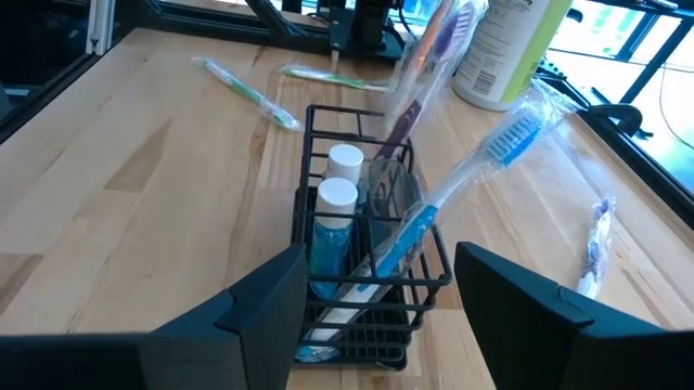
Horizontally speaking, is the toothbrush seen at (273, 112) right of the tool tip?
no
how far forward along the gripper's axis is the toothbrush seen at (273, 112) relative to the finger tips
~0.337 m
